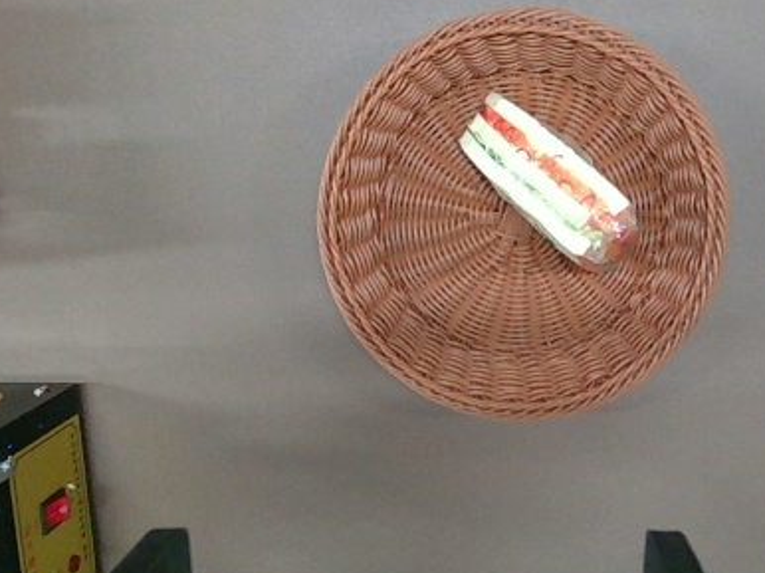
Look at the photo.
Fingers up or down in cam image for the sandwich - Up
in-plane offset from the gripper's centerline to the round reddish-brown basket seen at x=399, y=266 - Left 0.049 metres, up 0.002 metres
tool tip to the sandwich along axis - 0.350 metres
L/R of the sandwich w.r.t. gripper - Right
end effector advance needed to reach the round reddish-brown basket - 0.445 metres
